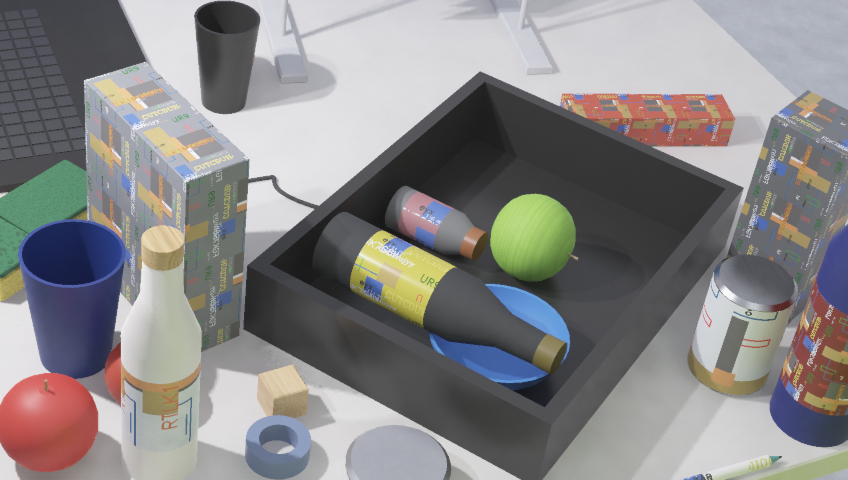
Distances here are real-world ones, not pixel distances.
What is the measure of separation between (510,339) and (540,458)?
0.345 feet

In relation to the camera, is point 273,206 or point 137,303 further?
point 273,206

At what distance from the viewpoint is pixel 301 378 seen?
1.287m

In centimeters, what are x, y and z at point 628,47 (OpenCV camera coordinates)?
(24.1, -22.7, 181.4)

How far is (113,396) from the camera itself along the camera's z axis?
4.133ft

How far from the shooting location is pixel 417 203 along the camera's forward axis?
4.803 ft

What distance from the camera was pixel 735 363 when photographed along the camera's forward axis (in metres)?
1.350

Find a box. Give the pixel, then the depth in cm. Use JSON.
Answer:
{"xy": [168, 185], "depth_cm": 123.3}

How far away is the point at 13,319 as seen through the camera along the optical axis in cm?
134.5

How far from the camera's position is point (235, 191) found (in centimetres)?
124.9

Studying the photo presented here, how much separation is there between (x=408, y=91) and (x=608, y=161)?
0.259 metres

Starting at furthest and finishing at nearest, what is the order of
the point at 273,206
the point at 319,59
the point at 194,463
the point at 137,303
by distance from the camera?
the point at 319,59 → the point at 273,206 → the point at 194,463 → the point at 137,303

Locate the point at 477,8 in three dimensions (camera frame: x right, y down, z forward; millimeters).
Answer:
(64, -277, 1841)

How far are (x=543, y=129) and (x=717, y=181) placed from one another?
18.9 cm

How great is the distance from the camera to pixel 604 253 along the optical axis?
4.948 feet

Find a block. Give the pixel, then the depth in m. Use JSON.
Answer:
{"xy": [282, 392], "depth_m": 1.272}

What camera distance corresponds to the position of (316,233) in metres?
1.384

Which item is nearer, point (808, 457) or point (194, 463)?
point (194, 463)

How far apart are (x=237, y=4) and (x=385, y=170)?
0.887 feet
